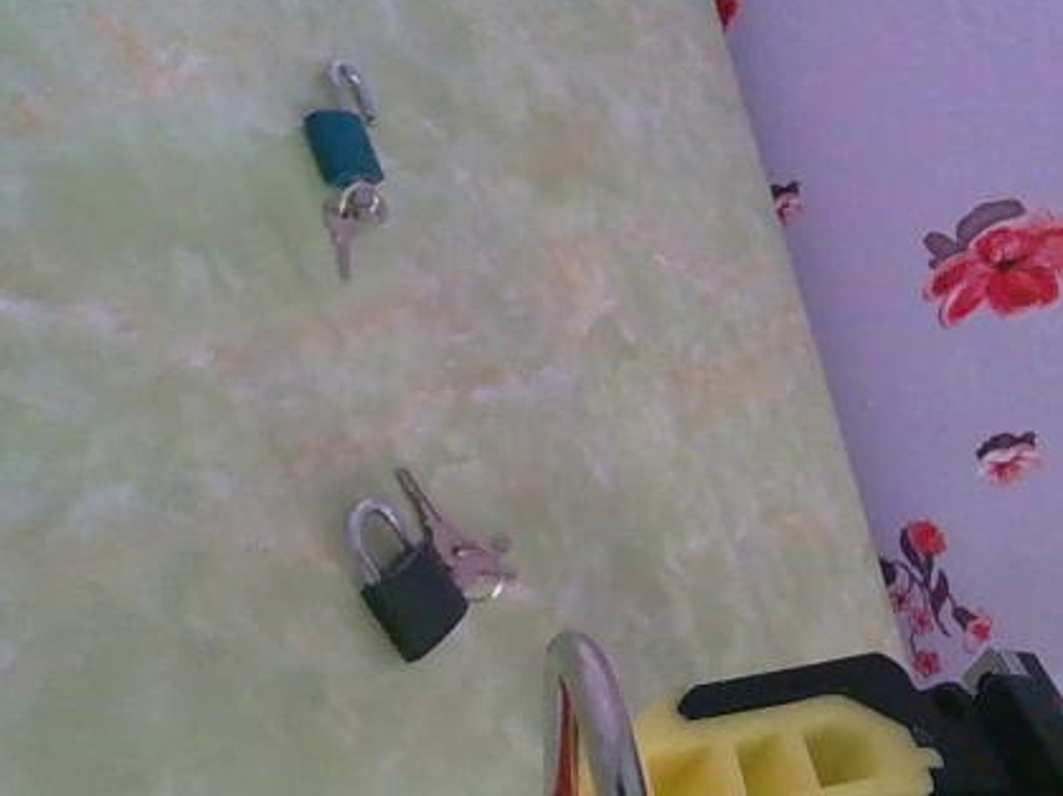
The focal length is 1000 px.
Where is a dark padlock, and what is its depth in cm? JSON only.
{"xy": [412, 594], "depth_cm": 31.9}
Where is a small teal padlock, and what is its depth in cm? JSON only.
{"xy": [338, 133], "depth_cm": 35.4}
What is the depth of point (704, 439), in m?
0.543
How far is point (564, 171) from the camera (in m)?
0.500
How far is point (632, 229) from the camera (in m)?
0.545
